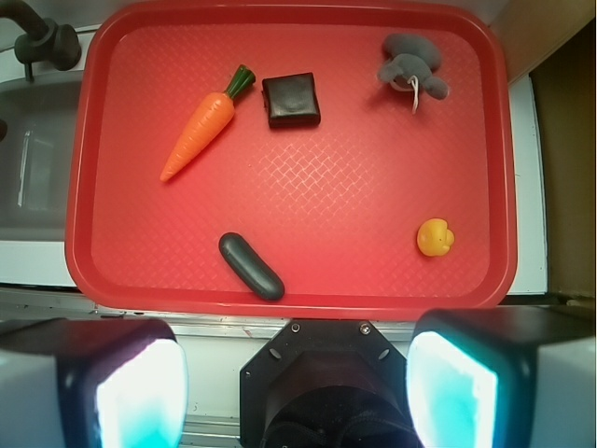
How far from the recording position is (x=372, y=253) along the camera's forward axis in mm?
276

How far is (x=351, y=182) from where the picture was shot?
28.3cm

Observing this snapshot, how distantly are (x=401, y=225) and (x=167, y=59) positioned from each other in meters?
0.278

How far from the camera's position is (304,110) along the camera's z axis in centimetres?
27.1

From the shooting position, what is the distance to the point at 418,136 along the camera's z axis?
0.943 feet

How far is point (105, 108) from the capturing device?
11.43 inches

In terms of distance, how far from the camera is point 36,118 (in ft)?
0.975

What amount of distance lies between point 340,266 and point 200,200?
140 mm

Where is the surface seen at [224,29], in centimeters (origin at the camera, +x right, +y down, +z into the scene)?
(-5.9, -20.0, 29.9)

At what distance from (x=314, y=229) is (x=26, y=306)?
29.4cm

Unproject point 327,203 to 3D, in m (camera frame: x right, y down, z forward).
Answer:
(0.040, -0.023, 0.281)

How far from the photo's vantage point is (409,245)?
276mm

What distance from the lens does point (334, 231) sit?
10.96 inches

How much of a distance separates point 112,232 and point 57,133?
124 mm

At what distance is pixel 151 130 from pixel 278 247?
16.5 cm

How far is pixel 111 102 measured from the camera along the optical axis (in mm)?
291

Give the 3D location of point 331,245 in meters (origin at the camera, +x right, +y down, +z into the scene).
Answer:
(0.043, 0.016, 0.277)

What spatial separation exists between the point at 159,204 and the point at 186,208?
0.026 metres
